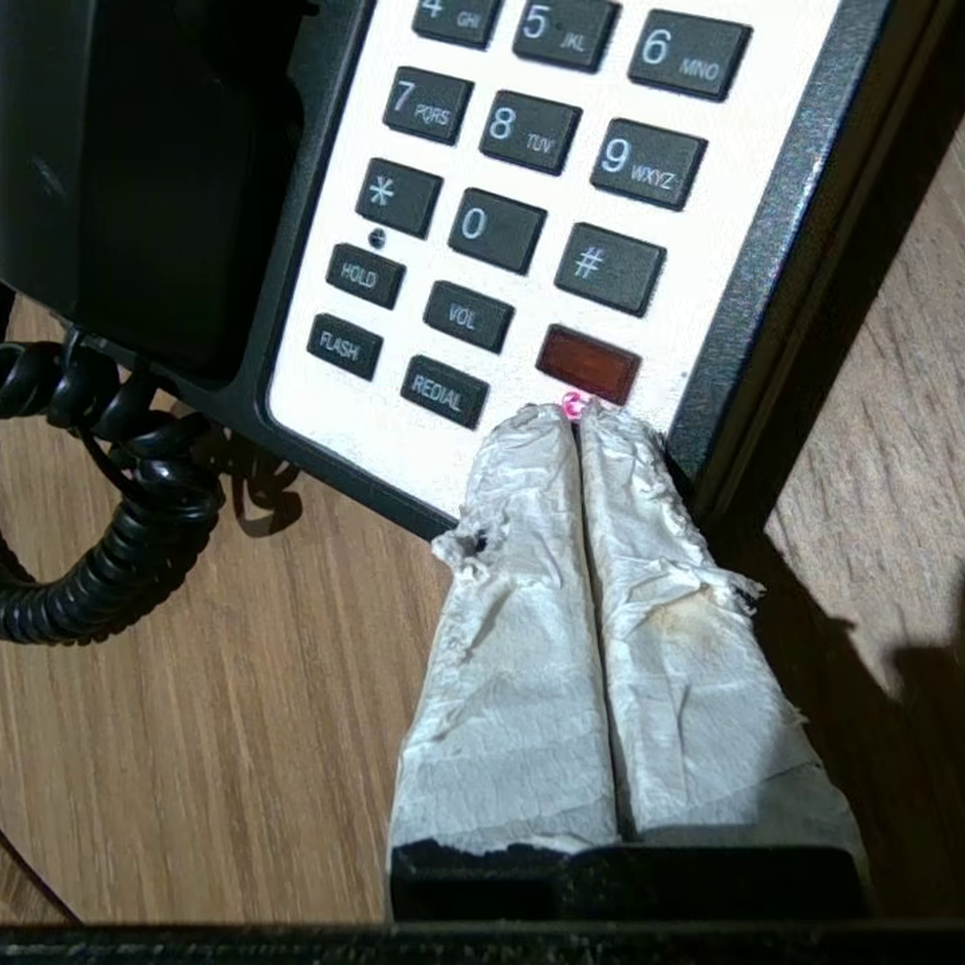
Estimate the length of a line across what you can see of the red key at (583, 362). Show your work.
Physical size ≈ 1.5 cm
Edges: (543, 346), (633, 382)
Apparent size = √((633 − 543)² + (382 − 346)²) = 97 px
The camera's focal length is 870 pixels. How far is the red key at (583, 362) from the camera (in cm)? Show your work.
Depth = focal length × physical size ÷ apparent size = 870 × 1.5 ÷ 97 = 13.5 cm
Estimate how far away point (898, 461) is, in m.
0.136
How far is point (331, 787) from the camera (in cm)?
17.9
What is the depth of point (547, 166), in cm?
12.7
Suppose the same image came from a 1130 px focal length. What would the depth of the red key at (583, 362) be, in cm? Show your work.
Depth = focal length × physical size ÷ apparent size = 1130 × 1.5 ÷ 97 = 17.5 cm
